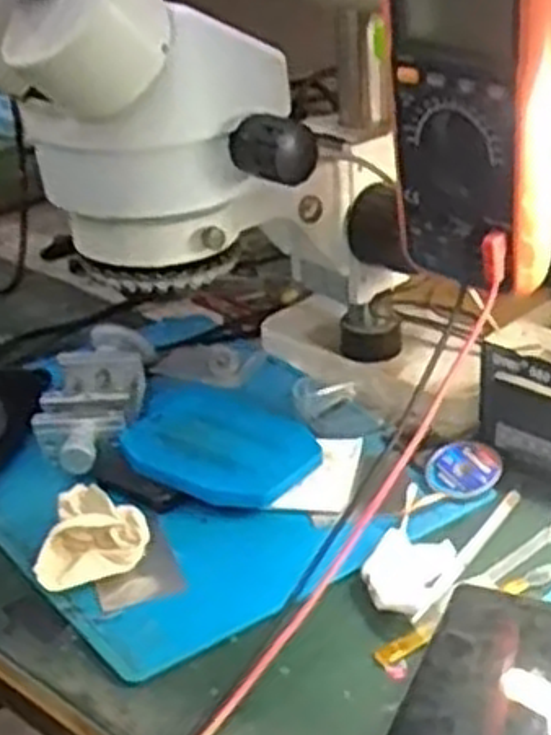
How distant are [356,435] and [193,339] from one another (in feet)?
0.616

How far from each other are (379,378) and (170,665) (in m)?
0.292

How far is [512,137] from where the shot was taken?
0.499m

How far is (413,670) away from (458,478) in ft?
0.526

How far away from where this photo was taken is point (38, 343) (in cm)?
83.1

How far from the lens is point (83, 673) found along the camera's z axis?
0.513 meters

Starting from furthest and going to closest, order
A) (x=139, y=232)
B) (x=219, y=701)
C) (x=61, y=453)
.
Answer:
(x=61, y=453) → (x=139, y=232) → (x=219, y=701)

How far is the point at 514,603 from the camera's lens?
51.1 centimetres

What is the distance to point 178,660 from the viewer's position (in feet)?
1.697

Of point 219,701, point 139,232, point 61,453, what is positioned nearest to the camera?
point 219,701

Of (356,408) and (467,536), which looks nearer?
(467,536)

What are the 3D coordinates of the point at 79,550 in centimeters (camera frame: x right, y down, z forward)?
(-10.2, 9.7, 55.9)

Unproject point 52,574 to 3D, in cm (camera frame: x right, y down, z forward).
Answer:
(-11.3, 10.7, 54.4)

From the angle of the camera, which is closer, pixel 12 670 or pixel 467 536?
pixel 12 670

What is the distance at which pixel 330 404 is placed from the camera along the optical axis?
71.5 centimetres

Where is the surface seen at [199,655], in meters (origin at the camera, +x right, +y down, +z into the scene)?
(-0.038, 0.144, 0.518)

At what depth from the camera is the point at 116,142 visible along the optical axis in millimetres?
531

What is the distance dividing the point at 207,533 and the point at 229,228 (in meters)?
0.170

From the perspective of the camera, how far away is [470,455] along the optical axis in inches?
24.64

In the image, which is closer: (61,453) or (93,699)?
(93,699)

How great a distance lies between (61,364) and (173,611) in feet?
0.871

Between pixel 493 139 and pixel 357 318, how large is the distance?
0.801ft

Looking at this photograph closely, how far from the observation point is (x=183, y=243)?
55.7 cm
